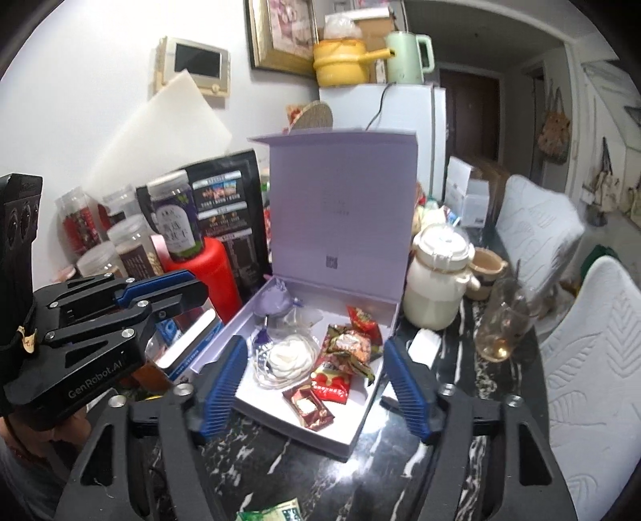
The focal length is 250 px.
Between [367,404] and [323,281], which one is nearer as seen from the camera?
[367,404]

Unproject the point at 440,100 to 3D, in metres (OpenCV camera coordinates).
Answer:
(0.455, -0.630, 0.652)

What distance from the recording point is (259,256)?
17.50 inches

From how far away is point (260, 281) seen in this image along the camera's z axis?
0.470 metres

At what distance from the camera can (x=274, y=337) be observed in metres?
0.348

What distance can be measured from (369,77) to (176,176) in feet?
3.055

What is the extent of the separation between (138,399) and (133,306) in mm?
310

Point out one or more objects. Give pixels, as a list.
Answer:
- box (357, 423)

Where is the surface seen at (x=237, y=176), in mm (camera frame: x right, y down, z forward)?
(-129, -159, 370)

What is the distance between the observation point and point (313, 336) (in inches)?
13.55

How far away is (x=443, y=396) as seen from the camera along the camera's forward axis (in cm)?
6.6

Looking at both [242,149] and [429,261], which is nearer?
[429,261]

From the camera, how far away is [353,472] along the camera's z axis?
0.671 feet

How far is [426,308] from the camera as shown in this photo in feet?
1.090

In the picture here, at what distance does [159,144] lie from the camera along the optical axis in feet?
1.229

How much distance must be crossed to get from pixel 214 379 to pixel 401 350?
78mm

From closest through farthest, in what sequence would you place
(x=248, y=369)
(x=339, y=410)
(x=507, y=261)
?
(x=339, y=410)
(x=248, y=369)
(x=507, y=261)

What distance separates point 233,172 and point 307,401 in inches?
14.12
